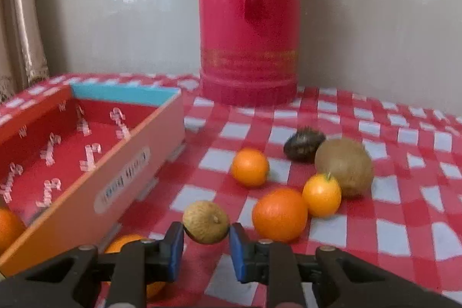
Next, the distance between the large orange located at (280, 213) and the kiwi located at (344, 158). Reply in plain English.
About 0.083 meters apart.

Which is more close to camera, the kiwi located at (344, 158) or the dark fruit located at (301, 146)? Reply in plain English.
The kiwi.

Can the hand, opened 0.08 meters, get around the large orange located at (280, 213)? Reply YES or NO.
YES

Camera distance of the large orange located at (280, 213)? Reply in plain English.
0.177 meters or so.

